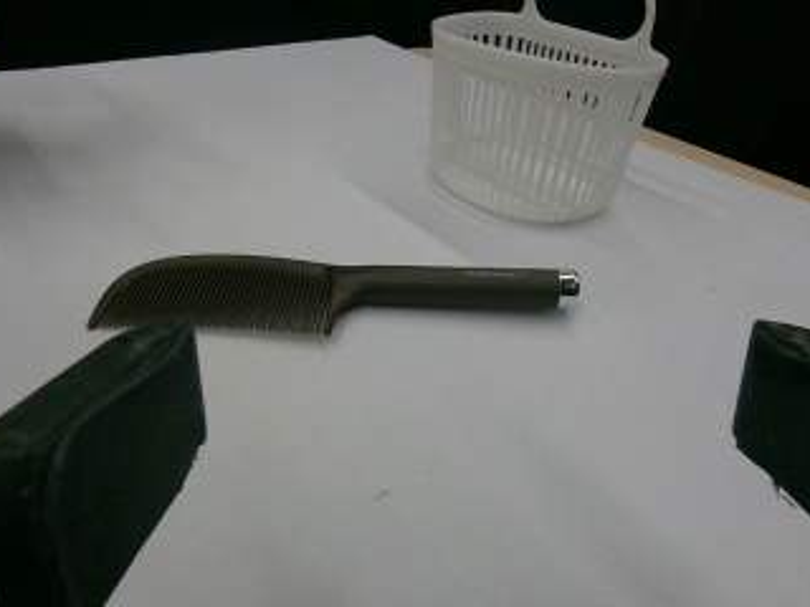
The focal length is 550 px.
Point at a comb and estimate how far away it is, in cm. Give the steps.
Location: (224, 292)
Opposite edges: (108, 290), (558, 301)
Span in the image = √((558 − 108)² + (301 − 290)²) = 450 px
Actual span ≈ 20.8 cm
Depth = focal length × actual span ÷ span in the image = 550 × 20.8 ÷ 450 = 25.4 cm
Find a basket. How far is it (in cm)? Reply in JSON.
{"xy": [542, 84], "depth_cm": 28.2}
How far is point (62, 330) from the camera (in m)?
0.236
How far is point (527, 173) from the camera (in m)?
0.314
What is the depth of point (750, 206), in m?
0.380
